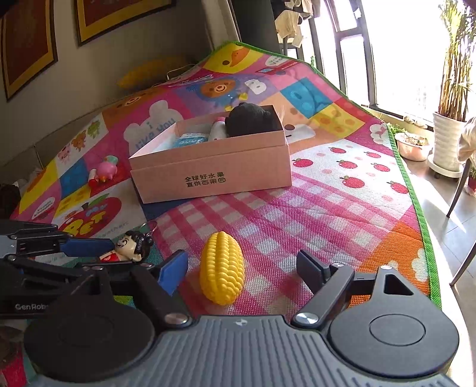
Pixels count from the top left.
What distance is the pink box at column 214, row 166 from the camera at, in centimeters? 25.0 centimeters or so.
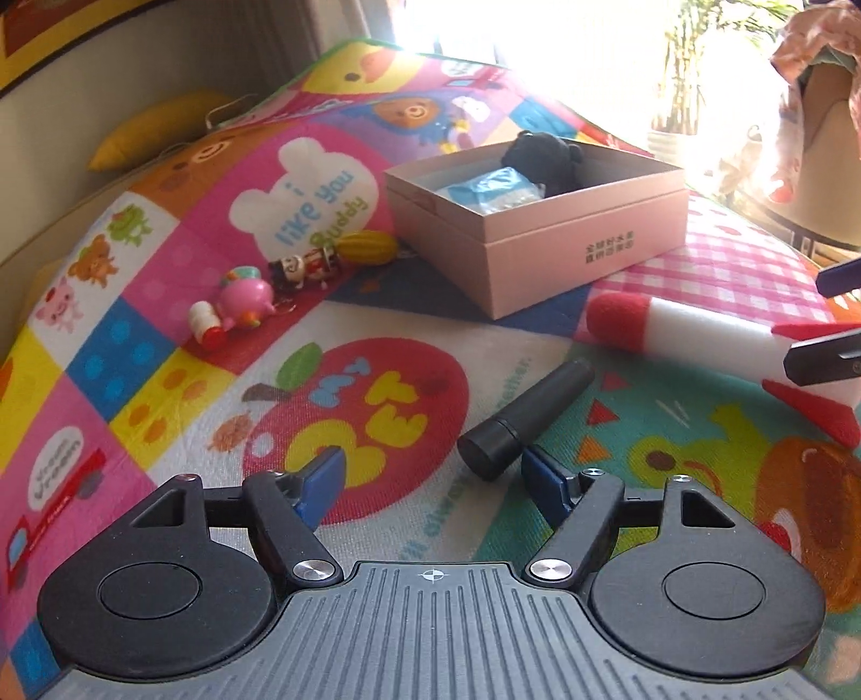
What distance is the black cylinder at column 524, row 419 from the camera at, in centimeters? 16.0 centimeters or so.
